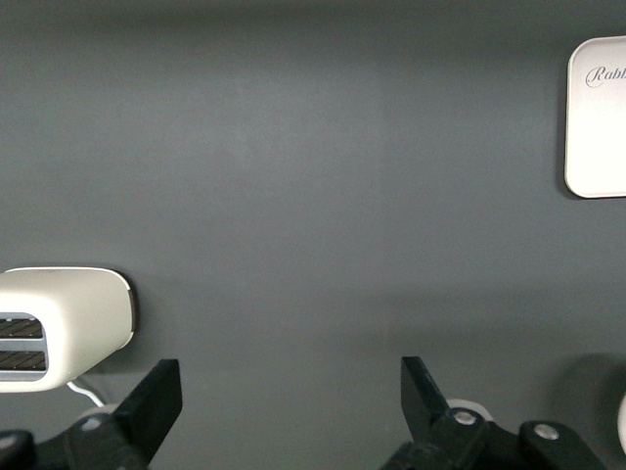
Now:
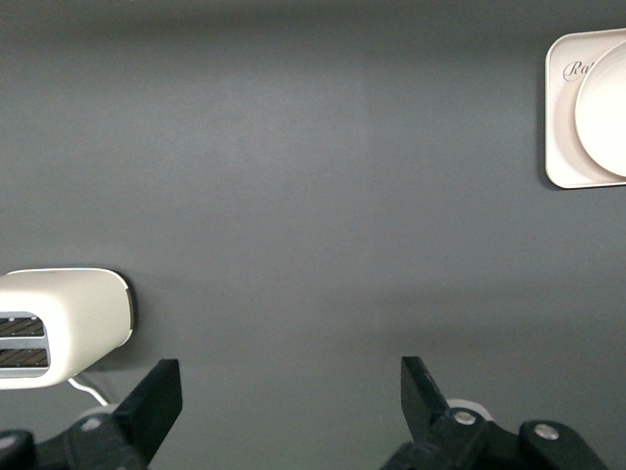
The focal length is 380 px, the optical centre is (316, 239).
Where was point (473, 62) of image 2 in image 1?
[493, 65]
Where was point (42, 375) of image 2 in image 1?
[40, 379]
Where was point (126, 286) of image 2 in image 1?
[128, 287]
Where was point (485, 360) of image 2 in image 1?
[496, 373]
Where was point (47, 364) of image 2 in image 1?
[45, 367]
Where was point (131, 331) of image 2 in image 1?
[132, 333]
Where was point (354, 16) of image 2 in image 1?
[371, 14]
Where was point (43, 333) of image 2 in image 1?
[41, 335]
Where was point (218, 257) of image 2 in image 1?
[224, 259]
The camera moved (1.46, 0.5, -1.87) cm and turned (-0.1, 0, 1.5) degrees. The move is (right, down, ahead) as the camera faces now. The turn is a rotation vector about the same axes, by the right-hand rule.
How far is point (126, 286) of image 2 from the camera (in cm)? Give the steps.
In image 1: (128, 287)
Lens distortion: small
Without the rotation = (128, 287) rotated by (0.1, 0, -1.5) degrees = (129, 291)
Parallax in y = 291 - 286 = 5 px, too small to triangulate
Estimated depth: about 62.2 cm
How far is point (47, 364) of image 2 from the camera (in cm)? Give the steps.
In image 1: (45, 367)
Lens distortion: small
Without the rotation = (45, 367) rotated by (0.1, 0, -1.5) degrees = (49, 373)
Parallax in y = 373 - 364 = 9 px, too small to triangulate
Estimated depth: about 49.3 cm
